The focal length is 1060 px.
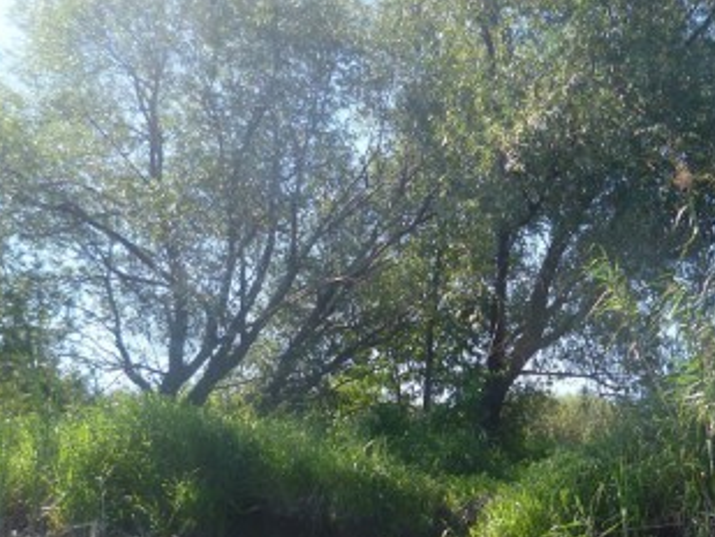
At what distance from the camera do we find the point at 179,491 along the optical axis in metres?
9.86

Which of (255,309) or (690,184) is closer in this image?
(690,184)

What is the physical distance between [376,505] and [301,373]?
15.1 feet

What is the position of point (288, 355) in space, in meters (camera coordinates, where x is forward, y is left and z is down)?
(14.30, 0.91, 1.15)

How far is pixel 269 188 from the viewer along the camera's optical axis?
1311 cm

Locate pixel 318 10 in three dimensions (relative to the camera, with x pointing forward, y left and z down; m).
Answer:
(12.96, 0.47, -3.13)

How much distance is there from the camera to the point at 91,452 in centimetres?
995

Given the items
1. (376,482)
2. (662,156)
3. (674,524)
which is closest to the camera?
(674,524)

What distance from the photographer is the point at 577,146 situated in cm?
1192

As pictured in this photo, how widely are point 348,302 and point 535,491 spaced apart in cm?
555

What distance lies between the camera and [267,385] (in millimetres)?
14451

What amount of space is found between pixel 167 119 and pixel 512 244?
4.61 meters

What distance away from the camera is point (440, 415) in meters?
13.5

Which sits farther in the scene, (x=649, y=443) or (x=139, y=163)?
(x=139, y=163)

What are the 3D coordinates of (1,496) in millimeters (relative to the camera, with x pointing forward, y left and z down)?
(9710, 3125, 2008)

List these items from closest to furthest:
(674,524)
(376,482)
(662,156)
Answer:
(674,524), (376,482), (662,156)

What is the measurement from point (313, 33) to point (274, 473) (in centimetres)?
544

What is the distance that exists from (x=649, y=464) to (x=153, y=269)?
6.88 metres

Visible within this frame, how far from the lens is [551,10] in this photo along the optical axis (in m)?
12.9

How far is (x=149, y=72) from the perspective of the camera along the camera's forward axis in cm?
1328

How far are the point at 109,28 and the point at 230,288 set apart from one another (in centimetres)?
347

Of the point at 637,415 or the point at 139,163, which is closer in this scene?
the point at 637,415

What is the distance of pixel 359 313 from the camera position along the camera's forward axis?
14.5 meters
